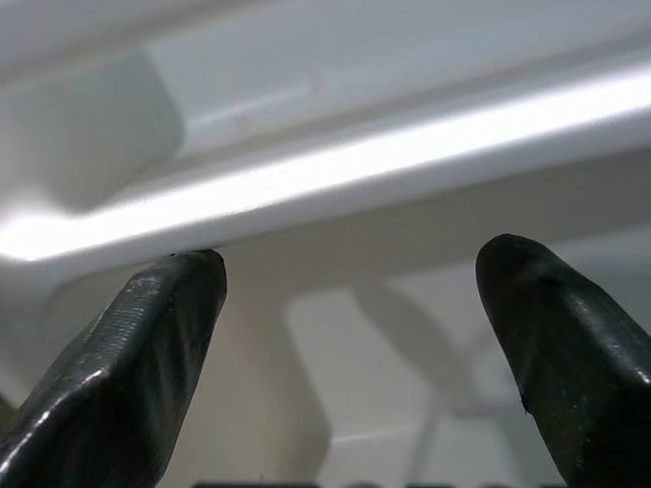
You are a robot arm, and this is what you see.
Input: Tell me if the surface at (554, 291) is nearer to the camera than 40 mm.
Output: no
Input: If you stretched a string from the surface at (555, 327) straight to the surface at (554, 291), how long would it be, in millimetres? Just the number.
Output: 6
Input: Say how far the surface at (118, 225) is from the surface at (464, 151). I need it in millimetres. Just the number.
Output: 72
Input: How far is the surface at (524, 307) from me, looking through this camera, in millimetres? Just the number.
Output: 79
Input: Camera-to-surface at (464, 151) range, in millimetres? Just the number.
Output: 77
